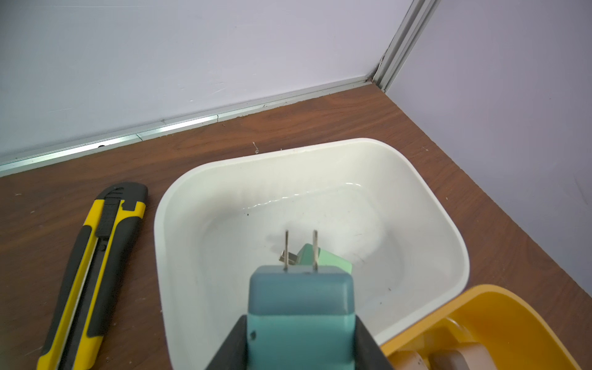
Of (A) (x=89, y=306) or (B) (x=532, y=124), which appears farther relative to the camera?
(B) (x=532, y=124)

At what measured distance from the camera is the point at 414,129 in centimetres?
38.3

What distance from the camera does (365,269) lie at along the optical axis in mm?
223

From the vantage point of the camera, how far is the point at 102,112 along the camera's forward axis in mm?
229

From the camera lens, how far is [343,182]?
0.263 m

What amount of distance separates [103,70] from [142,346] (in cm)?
24.1

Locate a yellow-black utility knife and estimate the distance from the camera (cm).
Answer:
[93, 265], 16.4 cm

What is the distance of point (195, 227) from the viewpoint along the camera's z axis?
0.625ft

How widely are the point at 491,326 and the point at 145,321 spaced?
0.309 m

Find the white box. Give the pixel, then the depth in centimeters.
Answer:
(320, 150), 20.8 centimeters

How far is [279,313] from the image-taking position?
72mm

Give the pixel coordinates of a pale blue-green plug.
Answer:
(301, 307)

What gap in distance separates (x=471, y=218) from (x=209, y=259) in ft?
1.178

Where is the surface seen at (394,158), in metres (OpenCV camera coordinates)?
(0.107, -0.043, 0.226)

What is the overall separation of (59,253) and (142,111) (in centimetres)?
16.2

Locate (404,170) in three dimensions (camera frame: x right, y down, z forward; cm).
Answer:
(11.6, -3.1, 22.4)

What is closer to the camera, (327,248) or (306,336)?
(306,336)

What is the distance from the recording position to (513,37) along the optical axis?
296 millimetres

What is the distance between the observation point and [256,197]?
0.221 metres

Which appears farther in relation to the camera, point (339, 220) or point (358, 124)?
point (358, 124)
